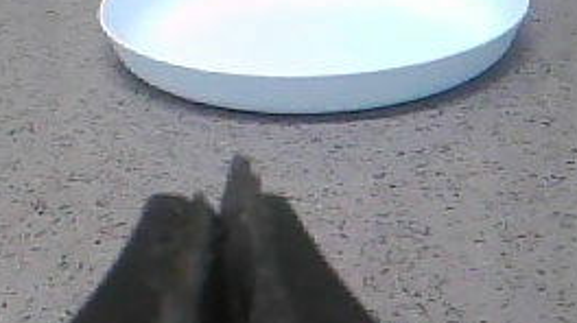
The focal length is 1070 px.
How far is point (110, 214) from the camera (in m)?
0.341
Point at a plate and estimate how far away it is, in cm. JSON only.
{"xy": [287, 22], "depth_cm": 50.0}
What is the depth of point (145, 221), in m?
0.113
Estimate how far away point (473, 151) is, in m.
0.368
